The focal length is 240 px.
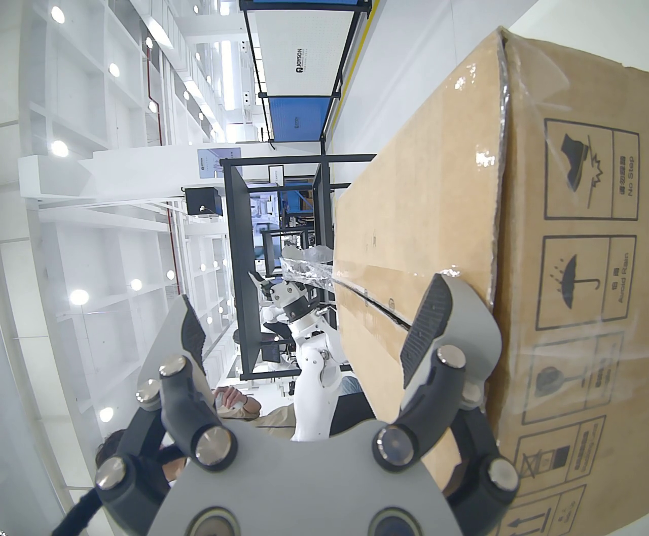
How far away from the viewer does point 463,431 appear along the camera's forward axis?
0.070 m

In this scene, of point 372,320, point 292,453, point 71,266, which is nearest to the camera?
point 292,453

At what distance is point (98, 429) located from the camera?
285.4 centimetres

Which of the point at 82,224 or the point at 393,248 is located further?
the point at 82,224

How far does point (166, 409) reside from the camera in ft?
0.209

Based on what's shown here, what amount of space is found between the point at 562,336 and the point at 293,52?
3.485 m

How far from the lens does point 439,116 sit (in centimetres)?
10.3

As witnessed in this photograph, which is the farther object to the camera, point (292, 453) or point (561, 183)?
point (561, 183)

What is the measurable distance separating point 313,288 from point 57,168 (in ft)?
12.798

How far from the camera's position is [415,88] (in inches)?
60.72

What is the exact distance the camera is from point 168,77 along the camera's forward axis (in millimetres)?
3980

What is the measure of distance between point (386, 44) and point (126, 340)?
15.695 ft

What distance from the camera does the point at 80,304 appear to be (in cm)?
285.9

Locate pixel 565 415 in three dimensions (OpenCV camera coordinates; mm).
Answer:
(93, 56, 87)

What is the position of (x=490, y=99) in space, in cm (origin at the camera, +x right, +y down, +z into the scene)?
(5.6, -5.7, 7.6)

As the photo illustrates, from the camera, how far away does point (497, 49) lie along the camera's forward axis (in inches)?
2.76

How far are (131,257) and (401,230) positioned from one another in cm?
475.8

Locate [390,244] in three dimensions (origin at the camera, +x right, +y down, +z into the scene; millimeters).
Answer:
(47, -16, 167)

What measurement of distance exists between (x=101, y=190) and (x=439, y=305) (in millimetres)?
4368

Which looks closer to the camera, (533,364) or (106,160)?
(533,364)

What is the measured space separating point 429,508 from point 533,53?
0.127 metres

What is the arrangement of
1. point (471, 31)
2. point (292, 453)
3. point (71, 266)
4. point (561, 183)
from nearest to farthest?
1. point (292, 453)
2. point (561, 183)
3. point (471, 31)
4. point (71, 266)

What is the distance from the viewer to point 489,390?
0.090m
